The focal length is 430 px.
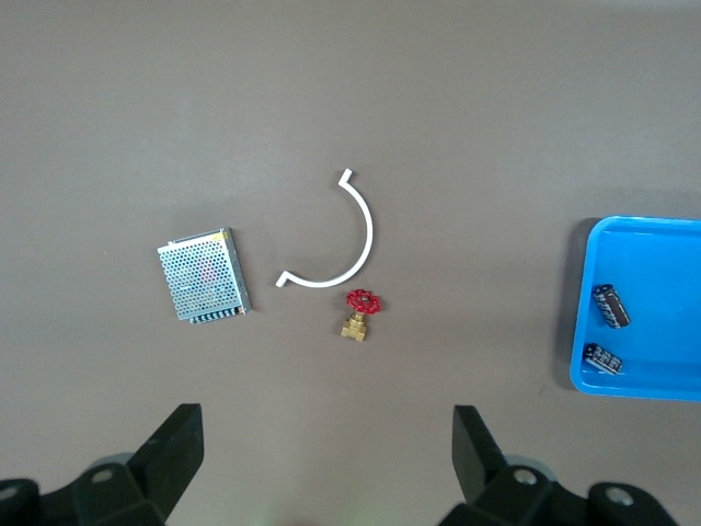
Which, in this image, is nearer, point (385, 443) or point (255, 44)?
point (255, 44)

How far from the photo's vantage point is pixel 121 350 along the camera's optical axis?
670 millimetres

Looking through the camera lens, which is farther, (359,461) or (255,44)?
(359,461)

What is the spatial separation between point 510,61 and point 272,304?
491mm

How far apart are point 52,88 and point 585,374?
893 millimetres

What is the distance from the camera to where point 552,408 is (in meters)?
0.660

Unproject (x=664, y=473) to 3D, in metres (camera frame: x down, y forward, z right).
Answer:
(0.328, 0.670, 0.493)

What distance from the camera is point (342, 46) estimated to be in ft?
1.952

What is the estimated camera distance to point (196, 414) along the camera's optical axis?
5.66 inches

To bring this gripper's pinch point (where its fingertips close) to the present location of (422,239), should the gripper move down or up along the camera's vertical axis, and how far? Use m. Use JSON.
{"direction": "up", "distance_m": 0.104}

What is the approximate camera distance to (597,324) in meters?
0.635

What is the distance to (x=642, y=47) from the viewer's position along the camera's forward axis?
1.913ft

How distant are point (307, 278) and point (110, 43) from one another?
442 millimetres

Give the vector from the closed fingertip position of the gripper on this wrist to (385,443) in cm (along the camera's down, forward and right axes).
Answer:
(21.9, 51.4, 6.0)

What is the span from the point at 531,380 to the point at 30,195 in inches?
32.24

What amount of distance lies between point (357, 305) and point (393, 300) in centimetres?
6.8

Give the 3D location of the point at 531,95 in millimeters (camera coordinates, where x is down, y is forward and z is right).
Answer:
(-243, 596, 251)

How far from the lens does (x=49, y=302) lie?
0.663 meters

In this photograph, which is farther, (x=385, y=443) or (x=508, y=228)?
(x=385, y=443)

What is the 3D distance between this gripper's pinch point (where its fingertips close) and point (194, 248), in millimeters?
498

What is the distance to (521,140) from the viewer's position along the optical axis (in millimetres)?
605

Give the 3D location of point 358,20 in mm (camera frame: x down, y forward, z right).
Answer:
(-346, 589, 7)

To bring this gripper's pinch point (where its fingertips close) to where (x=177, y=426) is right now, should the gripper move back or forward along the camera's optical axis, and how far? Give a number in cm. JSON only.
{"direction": "back", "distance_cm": 3.4}

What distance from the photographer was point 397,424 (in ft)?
2.207

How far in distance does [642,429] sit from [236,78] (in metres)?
0.816
